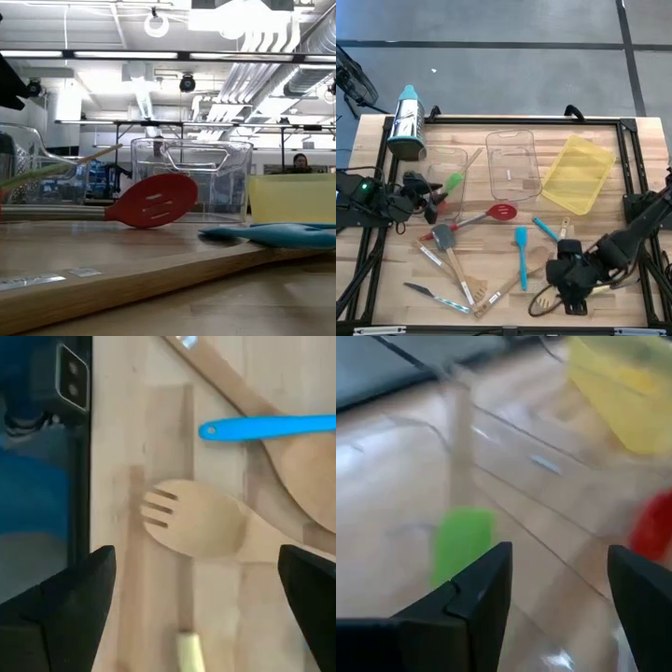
the green spatula at (460,541) approach depth from the gripper tips ... 3.3 inches.
the green spatula at (460,541) lateral offset relative to the gripper ... Left 2.2 inches.
